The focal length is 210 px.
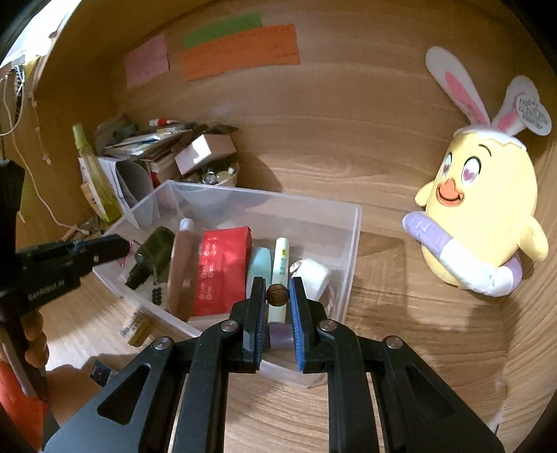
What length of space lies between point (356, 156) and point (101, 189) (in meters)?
0.436

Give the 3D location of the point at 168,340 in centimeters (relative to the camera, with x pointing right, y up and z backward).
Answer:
(-4.0, -4.1, -6.7)

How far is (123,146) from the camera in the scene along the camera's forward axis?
0.948 ft

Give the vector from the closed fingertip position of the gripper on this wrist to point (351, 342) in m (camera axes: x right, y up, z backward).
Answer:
(0.027, -0.004, 0.061)

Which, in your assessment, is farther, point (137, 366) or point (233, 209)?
point (233, 209)

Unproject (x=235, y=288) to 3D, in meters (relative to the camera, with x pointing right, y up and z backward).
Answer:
(-0.039, -0.058, -0.209)

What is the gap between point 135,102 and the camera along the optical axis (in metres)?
0.347

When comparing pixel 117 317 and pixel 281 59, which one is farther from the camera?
pixel 281 59

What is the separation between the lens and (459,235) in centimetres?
13.9

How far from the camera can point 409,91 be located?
0.622 ft

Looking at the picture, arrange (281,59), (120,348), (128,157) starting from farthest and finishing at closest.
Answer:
(128,157) > (281,59) > (120,348)

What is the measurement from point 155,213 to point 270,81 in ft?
0.810

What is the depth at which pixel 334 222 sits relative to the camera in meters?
0.213

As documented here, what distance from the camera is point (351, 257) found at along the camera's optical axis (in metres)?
0.149

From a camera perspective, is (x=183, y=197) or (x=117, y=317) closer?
(x=117, y=317)

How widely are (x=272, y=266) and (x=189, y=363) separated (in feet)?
0.568

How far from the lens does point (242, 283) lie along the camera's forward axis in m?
0.212

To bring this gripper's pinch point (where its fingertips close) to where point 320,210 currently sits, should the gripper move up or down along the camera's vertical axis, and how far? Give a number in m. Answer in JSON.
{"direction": "up", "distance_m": 0.057}

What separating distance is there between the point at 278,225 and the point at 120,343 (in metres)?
0.234

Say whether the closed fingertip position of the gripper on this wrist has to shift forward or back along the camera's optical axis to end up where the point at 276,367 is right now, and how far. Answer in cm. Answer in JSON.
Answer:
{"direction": "back", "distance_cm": 3.2}

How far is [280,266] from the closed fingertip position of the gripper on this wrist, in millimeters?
92

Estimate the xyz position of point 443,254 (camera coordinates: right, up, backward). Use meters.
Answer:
(0.144, -0.020, -0.141)

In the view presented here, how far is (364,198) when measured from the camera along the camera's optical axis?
0.316 meters

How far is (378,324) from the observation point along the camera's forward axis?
0.579 ft

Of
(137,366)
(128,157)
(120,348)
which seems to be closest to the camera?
(137,366)

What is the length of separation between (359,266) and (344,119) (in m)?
0.194

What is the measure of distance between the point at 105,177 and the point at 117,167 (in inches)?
3.42
